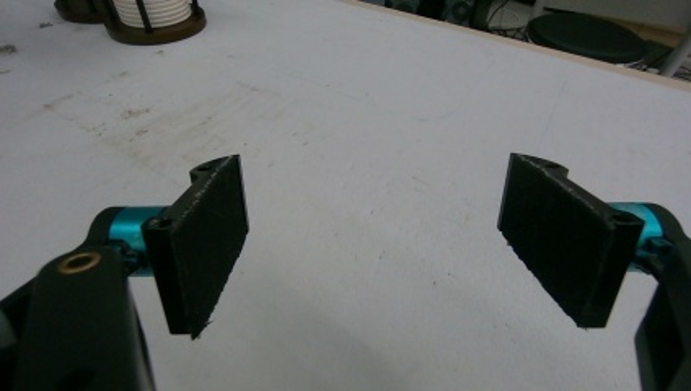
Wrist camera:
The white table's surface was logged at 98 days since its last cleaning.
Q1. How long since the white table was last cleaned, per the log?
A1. 98 days

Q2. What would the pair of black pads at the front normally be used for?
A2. Gripping and picking up objects

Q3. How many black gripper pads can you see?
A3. Two

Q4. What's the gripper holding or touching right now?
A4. Nothing, the jaws are open and empty.

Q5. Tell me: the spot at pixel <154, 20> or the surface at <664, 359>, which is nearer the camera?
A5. the surface at <664, 359>

